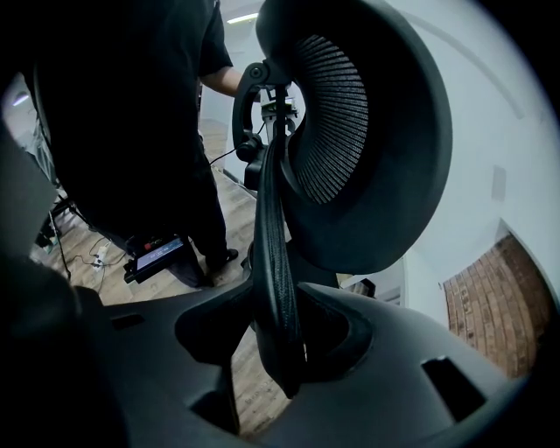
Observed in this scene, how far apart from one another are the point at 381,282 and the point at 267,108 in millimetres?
1597

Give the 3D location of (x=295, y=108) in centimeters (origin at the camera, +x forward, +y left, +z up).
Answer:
(29.8, -4.9, 30.2)

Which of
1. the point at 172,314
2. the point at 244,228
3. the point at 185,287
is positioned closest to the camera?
the point at 172,314

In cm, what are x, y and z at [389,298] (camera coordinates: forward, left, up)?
(97.9, -113.5, -80.0)

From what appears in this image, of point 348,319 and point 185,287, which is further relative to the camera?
point 185,287

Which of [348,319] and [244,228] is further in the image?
[244,228]

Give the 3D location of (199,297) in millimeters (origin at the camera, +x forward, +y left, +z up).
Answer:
(60, 43, -43)

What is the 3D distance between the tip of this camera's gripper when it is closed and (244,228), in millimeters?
1314

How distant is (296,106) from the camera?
295 mm

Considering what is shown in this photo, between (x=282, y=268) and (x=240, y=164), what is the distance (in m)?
1.84

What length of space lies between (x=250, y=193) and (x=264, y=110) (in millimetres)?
1484

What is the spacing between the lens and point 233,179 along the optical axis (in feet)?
6.20

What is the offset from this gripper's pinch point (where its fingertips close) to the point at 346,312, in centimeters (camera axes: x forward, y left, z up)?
(-5.4, -4.0, 0.8)

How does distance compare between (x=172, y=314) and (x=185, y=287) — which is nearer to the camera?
(x=172, y=314)

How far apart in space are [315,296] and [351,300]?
0.02m

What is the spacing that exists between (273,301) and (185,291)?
122.5cm

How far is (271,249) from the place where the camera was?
96 millimetres

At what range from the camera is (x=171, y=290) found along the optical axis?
85.9cm

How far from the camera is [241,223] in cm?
141.0

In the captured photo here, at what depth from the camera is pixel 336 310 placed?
0.183ft

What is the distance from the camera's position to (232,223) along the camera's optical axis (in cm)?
139.0

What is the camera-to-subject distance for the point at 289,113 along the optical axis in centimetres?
30.3

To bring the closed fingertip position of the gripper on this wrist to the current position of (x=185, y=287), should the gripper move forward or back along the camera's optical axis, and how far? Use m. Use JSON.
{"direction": "forward", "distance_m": 0.794}

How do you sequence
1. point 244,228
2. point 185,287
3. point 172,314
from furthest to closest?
point 244,228
point 185,287
point 172,314

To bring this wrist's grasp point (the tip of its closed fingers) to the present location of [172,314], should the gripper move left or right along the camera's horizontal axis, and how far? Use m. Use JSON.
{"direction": "left", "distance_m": 0.041}

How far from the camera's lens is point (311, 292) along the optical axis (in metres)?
0.08

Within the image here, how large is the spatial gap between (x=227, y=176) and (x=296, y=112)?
185.9cm
